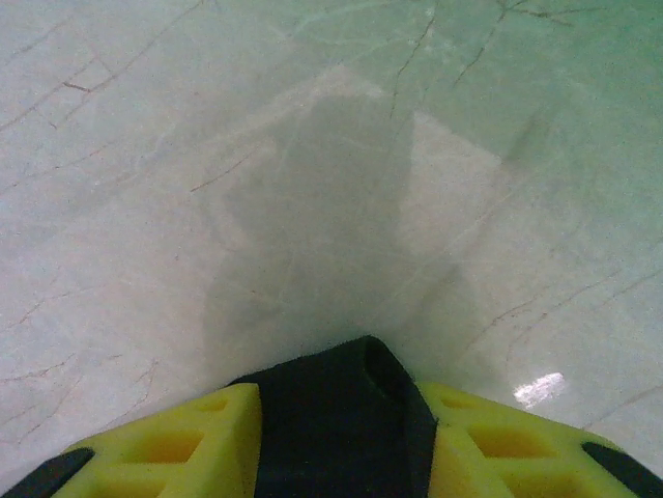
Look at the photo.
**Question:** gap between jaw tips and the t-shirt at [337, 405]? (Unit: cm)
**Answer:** Close to 0.1cm.

